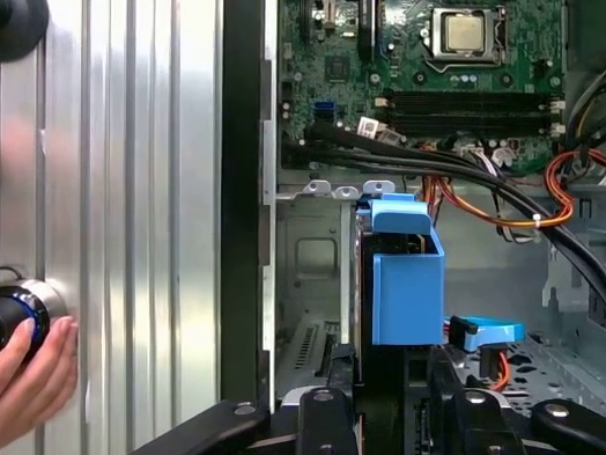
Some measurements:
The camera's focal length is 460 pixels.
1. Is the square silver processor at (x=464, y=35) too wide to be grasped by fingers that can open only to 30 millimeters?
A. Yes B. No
A
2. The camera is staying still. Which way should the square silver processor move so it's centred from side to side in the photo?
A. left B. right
A
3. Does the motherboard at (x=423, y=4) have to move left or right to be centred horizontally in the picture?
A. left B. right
A
